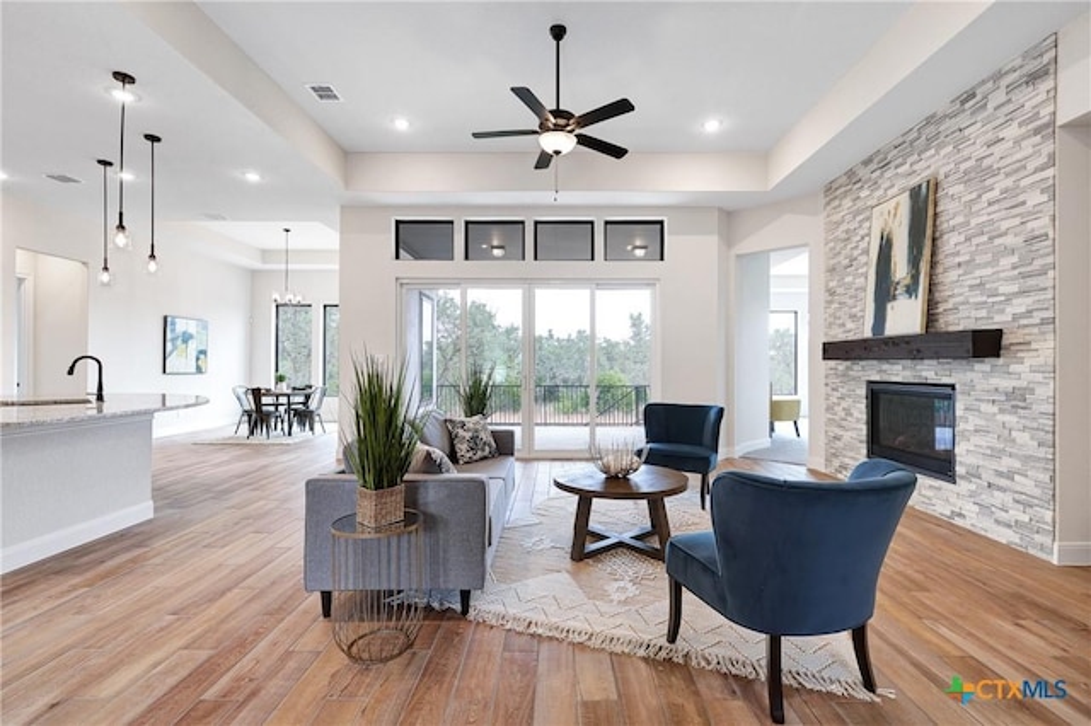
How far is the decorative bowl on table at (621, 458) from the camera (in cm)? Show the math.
Edge pixels: (592, 459), (644, 459)
Physical size: about 32.5 cm
Size in pixels = 644 - 592 = 52 px
Focal length: about 540 px
Depth = focal length * physical size / size in pixels = 540 * 32.5 / 52 = 337.5 cm
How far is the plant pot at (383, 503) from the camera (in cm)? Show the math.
Edge pixels: (355, 506), (405, 506)
Physical size: about 20.6 cm
Size in pixels = 405 - 355 = 50 px
Depth = focal length * physical size / size in pixels = 540 * 20.6 / 50 = 222.5 cm
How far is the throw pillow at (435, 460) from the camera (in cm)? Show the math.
Edge pixels: (409, 468), (456, 468)
Physical size: about 24.0 cm
Size in pixels = 456 - 409 = 47 px
Depth = focal length * physical size / size in pixels = 540 * 24.0 / 47 = 275.7 cm
